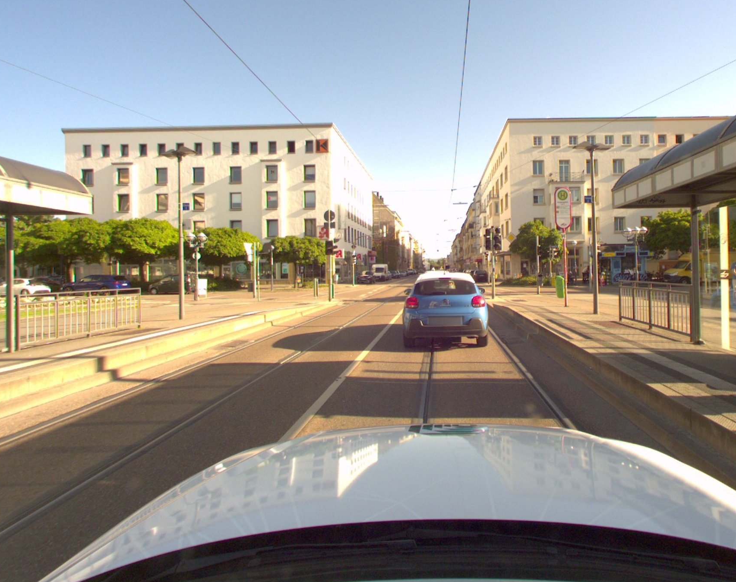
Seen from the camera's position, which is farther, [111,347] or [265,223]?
[265,223]

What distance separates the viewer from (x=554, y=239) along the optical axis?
33568 millimetres

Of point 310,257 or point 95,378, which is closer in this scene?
point 95,378

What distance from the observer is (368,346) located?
841 centimetres

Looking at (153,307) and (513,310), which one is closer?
(513,310)

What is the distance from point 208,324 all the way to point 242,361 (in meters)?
3.44

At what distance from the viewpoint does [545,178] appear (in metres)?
43.3

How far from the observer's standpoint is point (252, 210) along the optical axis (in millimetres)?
49278

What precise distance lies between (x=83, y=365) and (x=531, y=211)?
44301 mm

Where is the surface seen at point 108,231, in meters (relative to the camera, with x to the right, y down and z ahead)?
(-20.93, -5.04, 38.53)

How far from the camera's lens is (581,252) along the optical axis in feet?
142

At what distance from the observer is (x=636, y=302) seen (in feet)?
26.4

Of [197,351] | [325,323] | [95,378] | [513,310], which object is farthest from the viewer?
[325,323]

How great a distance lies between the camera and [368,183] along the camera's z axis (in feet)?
235

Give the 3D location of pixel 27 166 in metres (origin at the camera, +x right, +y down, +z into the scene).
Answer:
(-4.84, -1.81, 6.93)

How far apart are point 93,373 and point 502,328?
314 inches

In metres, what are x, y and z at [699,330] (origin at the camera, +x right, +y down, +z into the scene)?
(6.49, 0.79, 7.30)

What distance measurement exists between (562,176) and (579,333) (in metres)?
41.4

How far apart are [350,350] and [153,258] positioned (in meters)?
39.6

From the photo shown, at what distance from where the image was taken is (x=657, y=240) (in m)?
33.3

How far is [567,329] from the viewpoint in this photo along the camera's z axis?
24.4 ft

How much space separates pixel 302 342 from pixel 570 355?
550cm

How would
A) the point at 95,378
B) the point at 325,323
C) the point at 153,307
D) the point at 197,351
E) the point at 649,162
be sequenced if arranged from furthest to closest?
the point at 153,307
the point at 325,323
the point at 197,351
the point at 95,378
the point at 649,162
